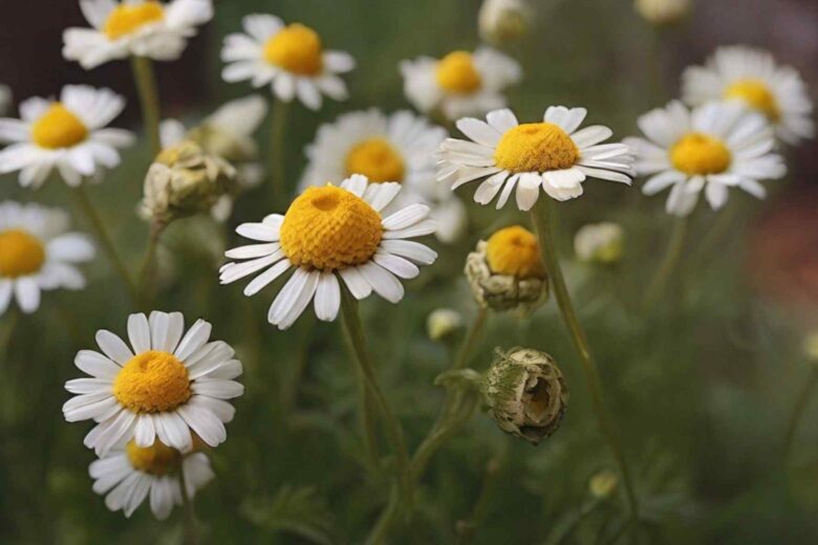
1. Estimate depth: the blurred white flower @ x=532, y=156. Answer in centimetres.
16.5 cm
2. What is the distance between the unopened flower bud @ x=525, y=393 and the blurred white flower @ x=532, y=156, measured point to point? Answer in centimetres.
2.6 cm
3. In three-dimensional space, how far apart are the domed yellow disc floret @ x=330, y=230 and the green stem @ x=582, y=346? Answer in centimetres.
3.3 cm
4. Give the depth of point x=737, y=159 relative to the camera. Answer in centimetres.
20.0 cm
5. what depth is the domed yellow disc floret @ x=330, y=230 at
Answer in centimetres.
16.0 cm
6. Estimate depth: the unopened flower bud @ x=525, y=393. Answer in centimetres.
16.0 cm
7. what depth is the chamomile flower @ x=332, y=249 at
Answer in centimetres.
16.0 cm
